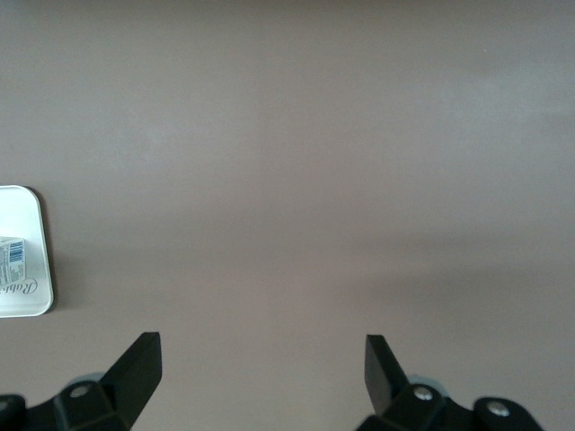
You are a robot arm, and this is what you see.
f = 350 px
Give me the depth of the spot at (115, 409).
11.2 centimetres
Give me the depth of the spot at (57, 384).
60.8 centimetres
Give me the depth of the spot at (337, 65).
53.2 centimetres
